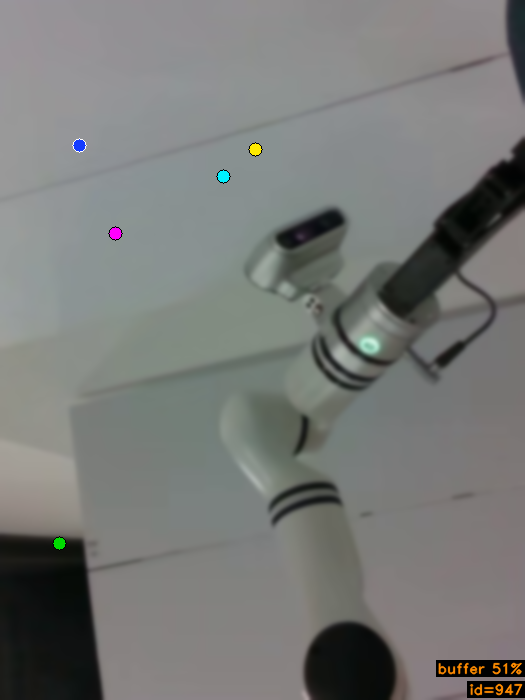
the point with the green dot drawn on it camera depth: 140.2 inches.
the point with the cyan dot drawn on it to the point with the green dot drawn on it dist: 122.7 inches.
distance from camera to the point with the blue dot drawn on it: 28.9 inches.
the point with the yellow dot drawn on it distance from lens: 30.9 inches.
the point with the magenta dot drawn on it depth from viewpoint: 36.1 inches.
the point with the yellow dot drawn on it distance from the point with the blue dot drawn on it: 7.4 inches.
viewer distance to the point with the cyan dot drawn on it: 32.6 inches.
